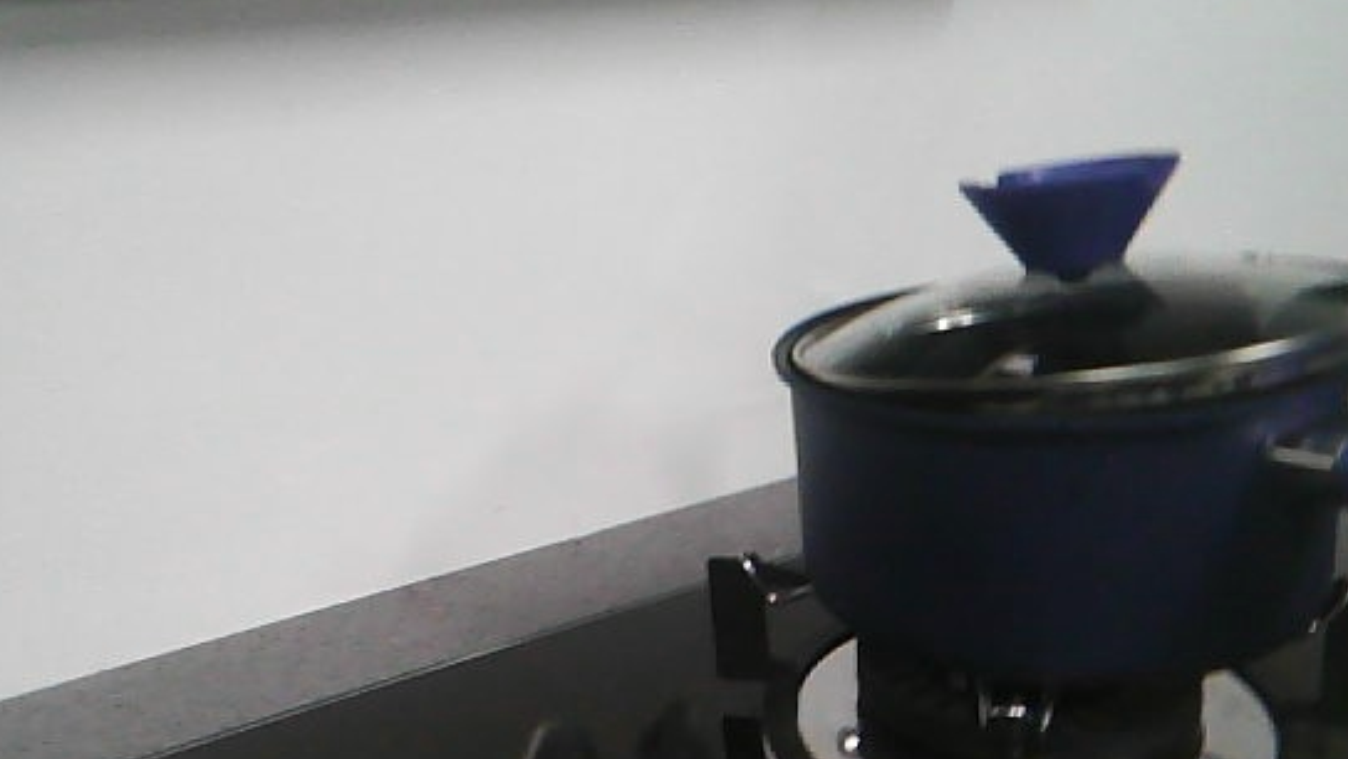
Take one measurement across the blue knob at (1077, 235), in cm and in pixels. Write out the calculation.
Actual span ≈ 3.3 cm
Edge pixels: (1067, 163), (1084, 278)
Span in pixels = √((1084 − 1067)² + (278 − 163)²) = 116 px
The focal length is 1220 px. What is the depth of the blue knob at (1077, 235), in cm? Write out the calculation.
Depth = focal length × actual span ÷ span in pixels = 1220 × 3.3 ÷ 116 = 34.7 cm
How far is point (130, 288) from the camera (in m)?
0.510
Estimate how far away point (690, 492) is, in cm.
66.2
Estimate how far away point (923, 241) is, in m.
0.683
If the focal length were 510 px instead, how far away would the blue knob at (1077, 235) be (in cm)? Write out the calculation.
Depth = focal length × actual span ÷ span in pixels = 510 × 3.3 ÷ 116 = 14.5 cm
